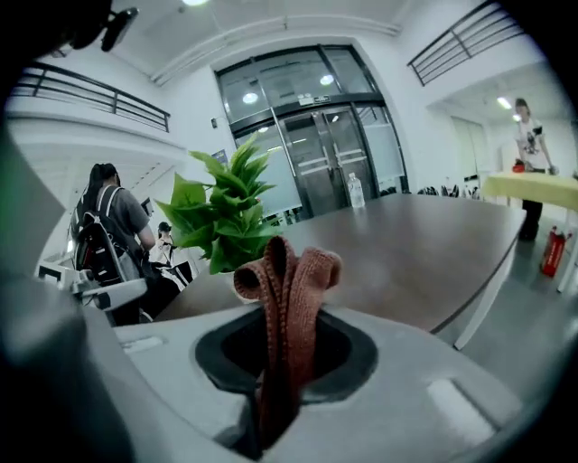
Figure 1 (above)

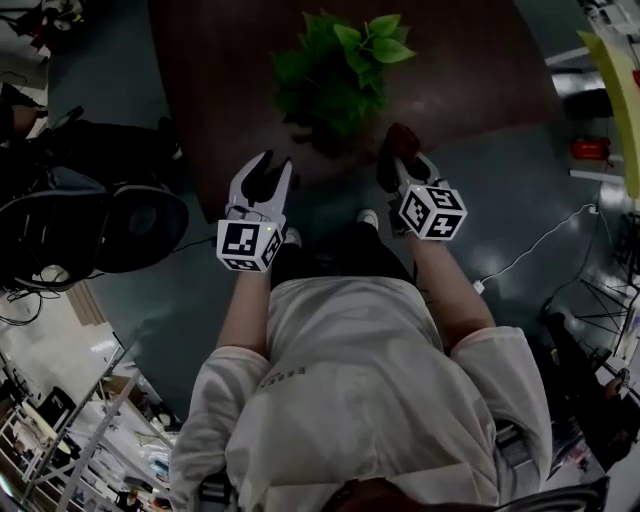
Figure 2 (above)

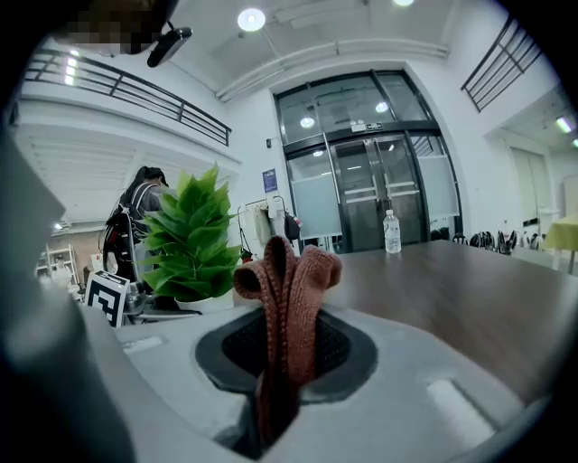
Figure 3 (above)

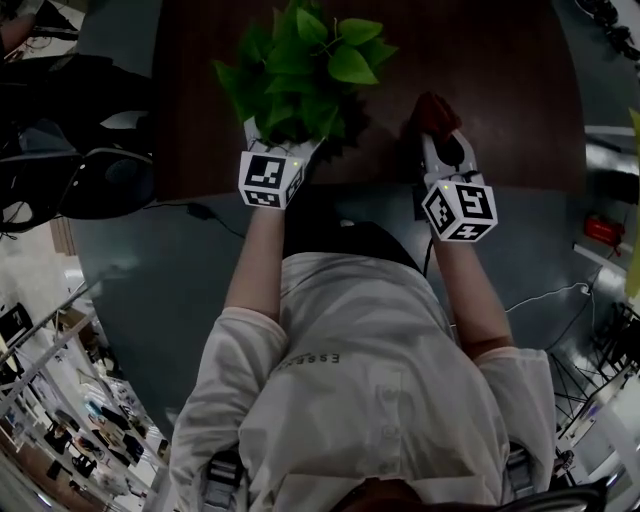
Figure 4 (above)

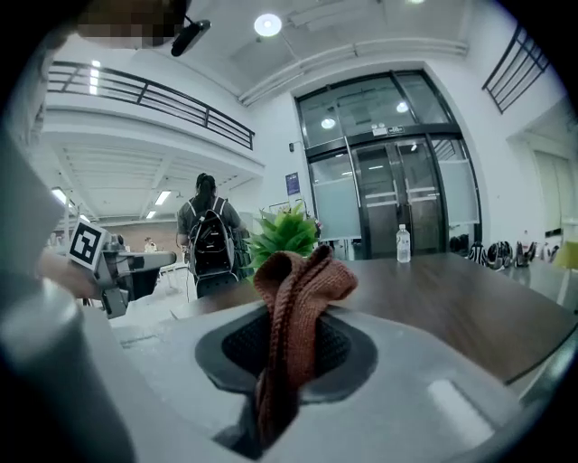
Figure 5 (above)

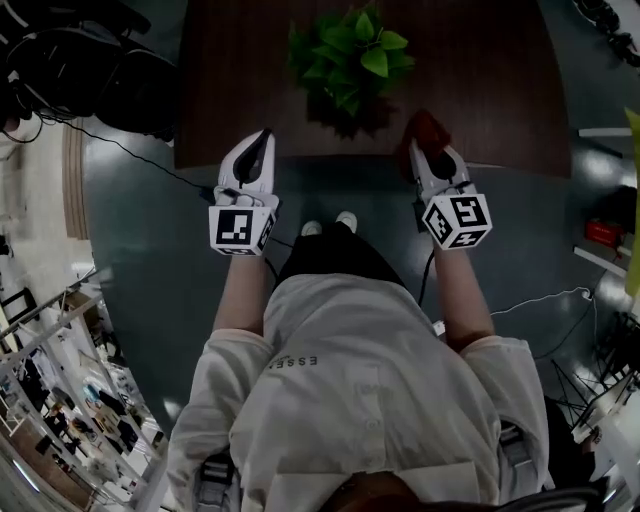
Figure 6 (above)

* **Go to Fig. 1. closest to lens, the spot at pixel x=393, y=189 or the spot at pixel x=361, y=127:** spot at pixel x=361, y=127
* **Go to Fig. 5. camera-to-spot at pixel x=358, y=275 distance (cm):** 59
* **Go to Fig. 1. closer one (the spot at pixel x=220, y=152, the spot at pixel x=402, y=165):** spot at pixel x=220, y=152
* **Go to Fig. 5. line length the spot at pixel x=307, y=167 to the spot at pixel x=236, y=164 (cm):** 150
